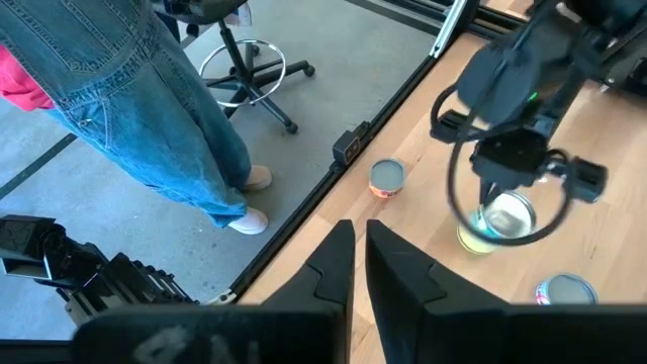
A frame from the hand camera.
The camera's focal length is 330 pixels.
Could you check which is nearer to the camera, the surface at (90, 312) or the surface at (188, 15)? the surface at (90, 312)
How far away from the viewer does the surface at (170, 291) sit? around 25.2 in
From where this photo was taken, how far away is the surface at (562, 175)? around 13.5 in
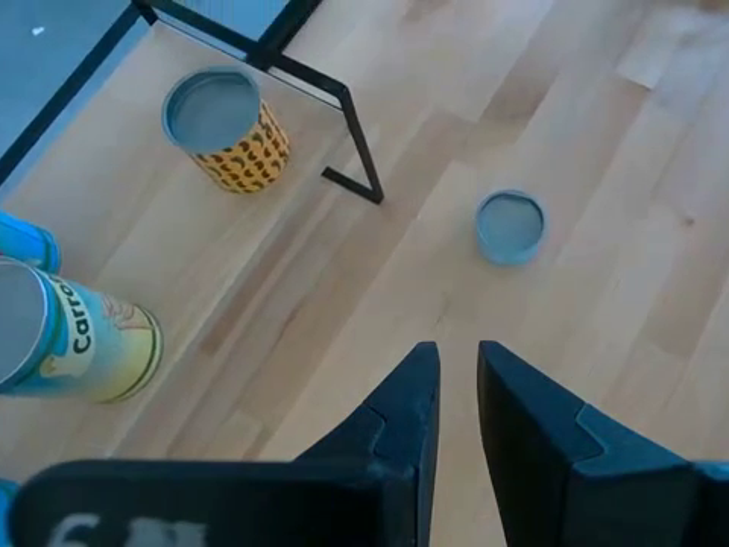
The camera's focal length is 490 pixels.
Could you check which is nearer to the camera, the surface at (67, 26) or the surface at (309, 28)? the surface at (309, 28)
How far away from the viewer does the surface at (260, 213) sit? around 14.0 in
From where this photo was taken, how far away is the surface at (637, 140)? around 18.7 in
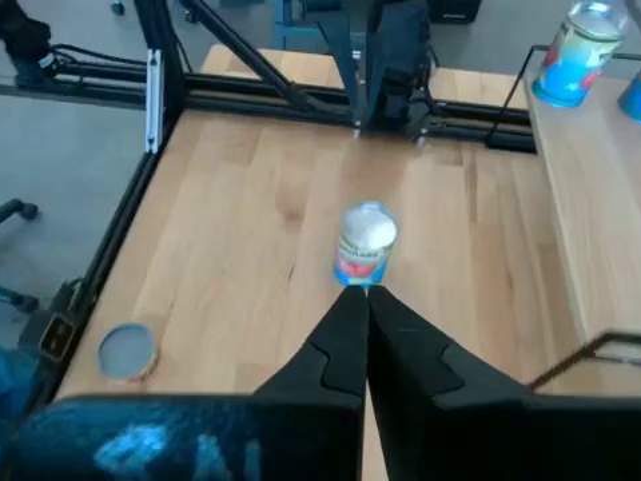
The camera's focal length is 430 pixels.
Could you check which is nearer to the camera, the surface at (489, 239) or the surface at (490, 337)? the surface at (490, 337)
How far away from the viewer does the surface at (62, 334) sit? around 18.8 in
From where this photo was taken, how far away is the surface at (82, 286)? around 21.1 in
